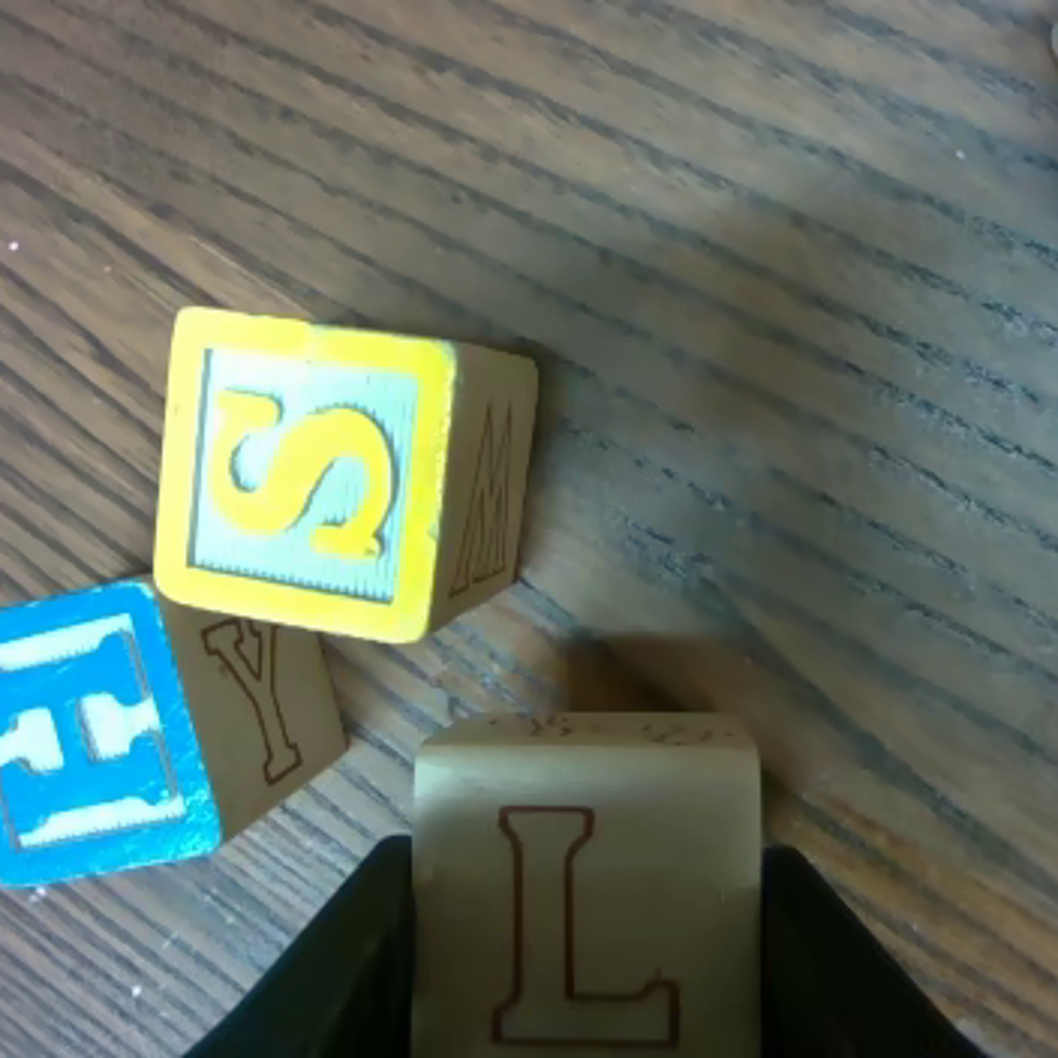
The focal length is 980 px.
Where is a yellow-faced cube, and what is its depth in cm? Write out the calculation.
Location: (350, 434)
Opposite edges: (323, 630), (360, 331)
Span in pixels = sqrt((360 - 323)^2 + (630 - 331)^2) = 301 px
True span ≈ 3.0 cm
Depth = focal length * true span / span in pixels = 980 * 3.0 / 301 = 9.8 cm
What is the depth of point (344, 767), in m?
0.132
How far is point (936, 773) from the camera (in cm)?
11.9
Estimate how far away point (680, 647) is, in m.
0.123
